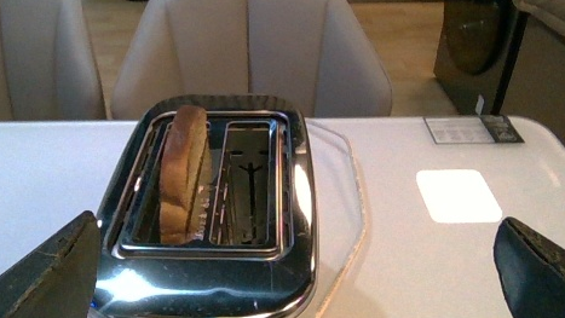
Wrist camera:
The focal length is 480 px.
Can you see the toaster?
yes
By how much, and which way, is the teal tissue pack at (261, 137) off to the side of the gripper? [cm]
I can't see the teal tissue pack here.
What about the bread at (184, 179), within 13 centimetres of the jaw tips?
no
